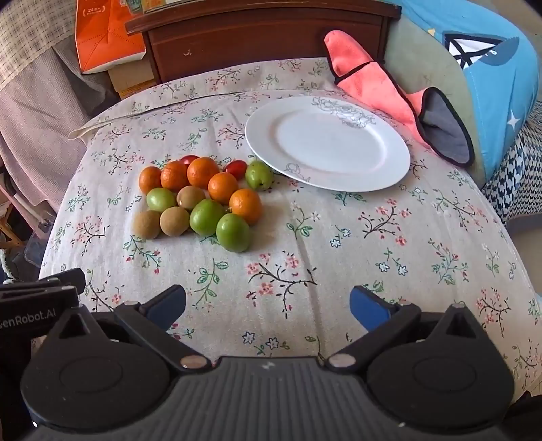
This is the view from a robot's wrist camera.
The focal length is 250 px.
<question>checking depth order, the spot at pixel 411,313 or the pink cloth mitt near 390,91 nearer the camera?
(A) the spot at pixel 411,313
(B) the pink cloth mitt near 390,91</question>
<answer>(A)</answer>
<question>Which is nearer to us in this shot, the dark wooden cabinet near 264,38 or the spot at pixel 319,330?
(A) the spot at pixel 319,330
(B) the dark wooden cabinet near 264,38</question>
<answer>(A)</answer>
<question>nearer the camera? the spot at pixel 177,25 or the spot at pixel 254,38
(A) the spot at pixel 177,25
(B) the spot at pixel 254,38</question>
<answer>(A)</answer>
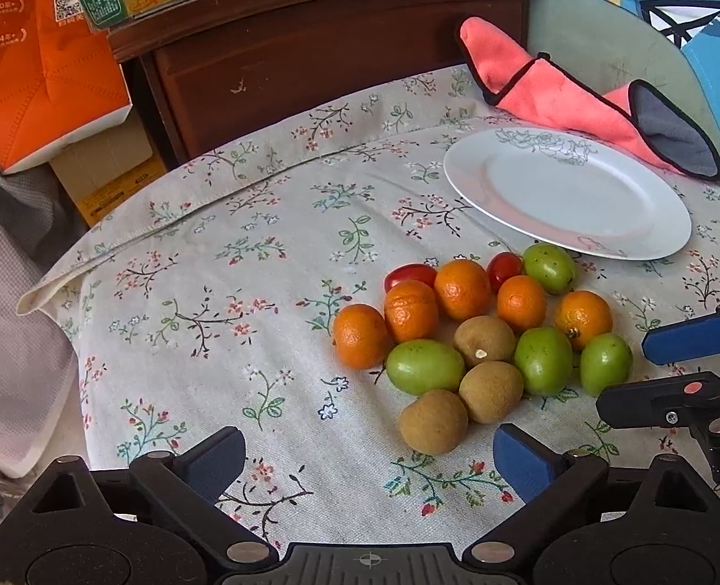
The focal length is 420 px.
<question>checking depth order, the dark wooden cabinet near 316,50 or the spot at pixel 674,317 nearer the camera?
(A) the dark wooden cabinet near 316,50
(B) the spot at pixel 674,317</question>
<answer>(B)</answer>
<question>Which is nearer to us in this shot, the empty white plate near 567,195 or the pink cloth near 567,94?
(A) the pink cloth
(B) the empty white plate</question>
<answer>(B)</answer>
<question>nearer the camera? the spot at pixel 707,193 or the spot at pixel 485,300
(A) the spot at pixel 485,300
(B) the spot at pixel 707,193</question>
<answer>(A)</answer>
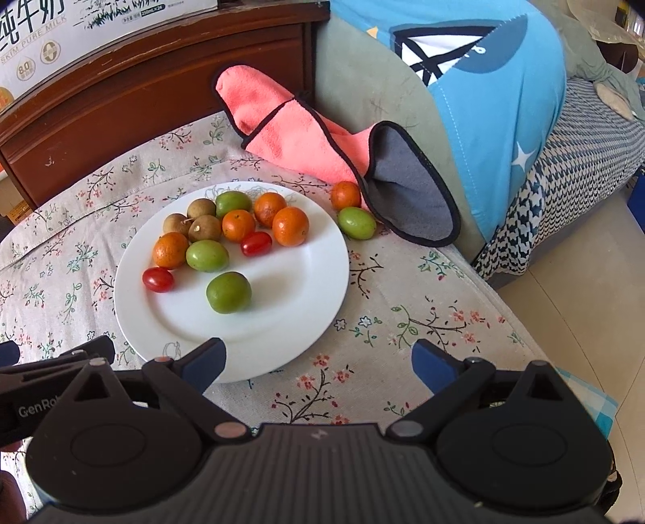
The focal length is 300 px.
<question>Which is nearer to us in this shot, the white plate near 290,306 or the spot at pixel 229,142?
(A) the white plate near 290,306
(B) the spot at pixel 229,142</question>
<answer>(A)</answer>
<question>nearer the camera? the spot at pixel 466,169 or the spot at pixel 245,404
(A) the spot at pixel 466,169
(B) the spot at pixel 245,404</question>
<answer>(B)</answer>
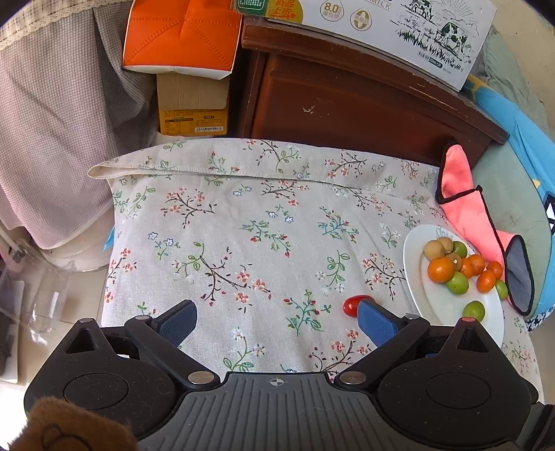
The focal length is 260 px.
<question>Which is nearer to us in this shot, the plate near 441,305 or the spot at pixel 204,154?
(A) the spot at pixel 204,154
(B) the plate near 441,305</question>
<answer>(B)</answer>
<question>nearer the camera? the spot at pixel 336,86 or the spot at pixel 376,182
(A) the spot at pixel 376,182
(B) the spot at pixel 336,86</question>
<answer>(B)</answer>
